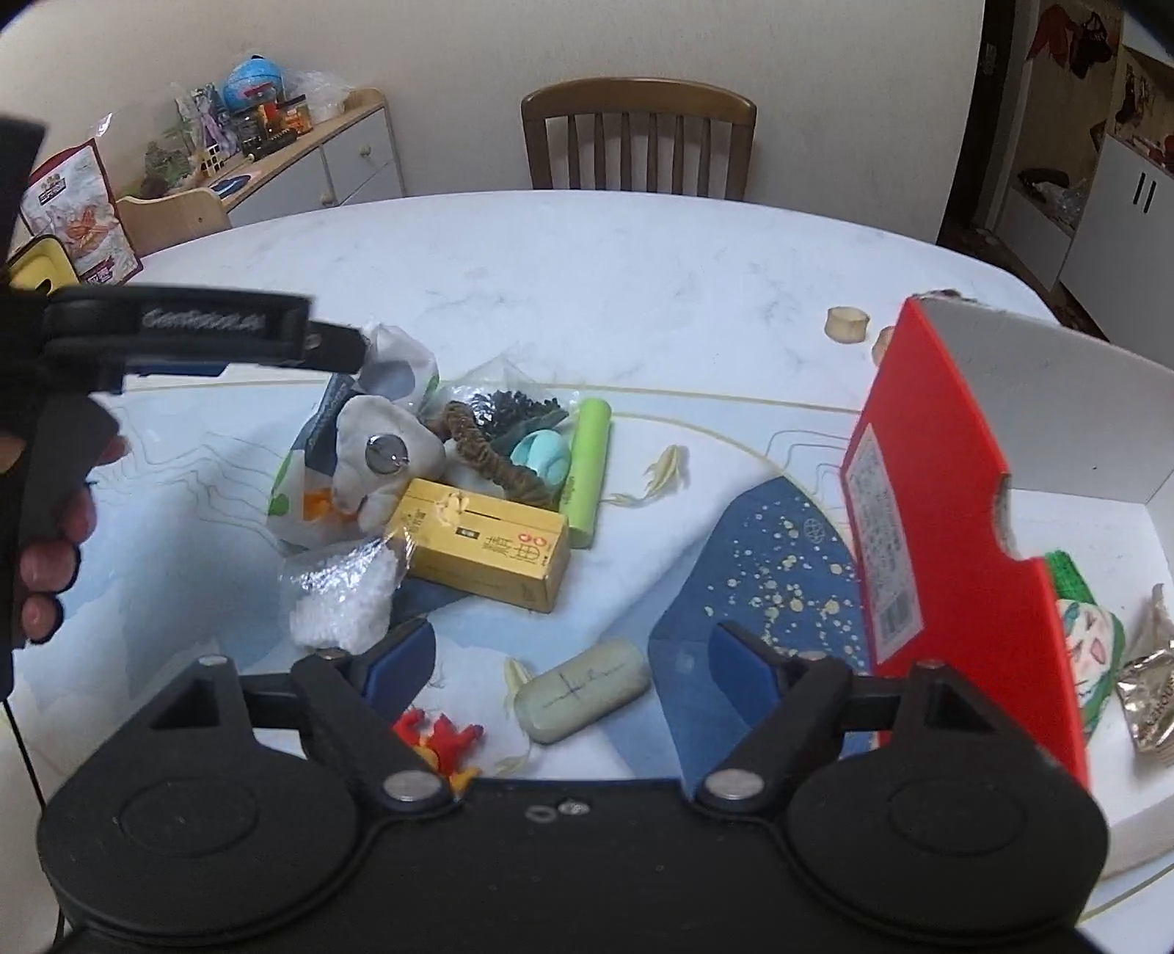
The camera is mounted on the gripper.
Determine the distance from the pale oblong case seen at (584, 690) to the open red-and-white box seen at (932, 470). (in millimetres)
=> About 147 mm
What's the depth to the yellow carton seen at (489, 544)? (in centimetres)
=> About 20.8 cm
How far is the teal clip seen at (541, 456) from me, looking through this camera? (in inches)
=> About 9.5 in
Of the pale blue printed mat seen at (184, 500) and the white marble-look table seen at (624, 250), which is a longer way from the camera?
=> The white marble-look table
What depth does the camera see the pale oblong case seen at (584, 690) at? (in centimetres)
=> About 18.8 cm
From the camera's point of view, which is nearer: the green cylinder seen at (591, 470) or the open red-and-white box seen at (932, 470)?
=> The open red-and-white box
